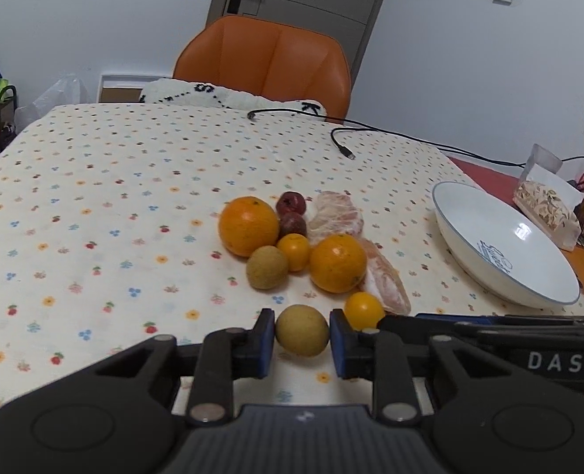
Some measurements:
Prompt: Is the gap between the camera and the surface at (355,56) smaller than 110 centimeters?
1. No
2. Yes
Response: 1.

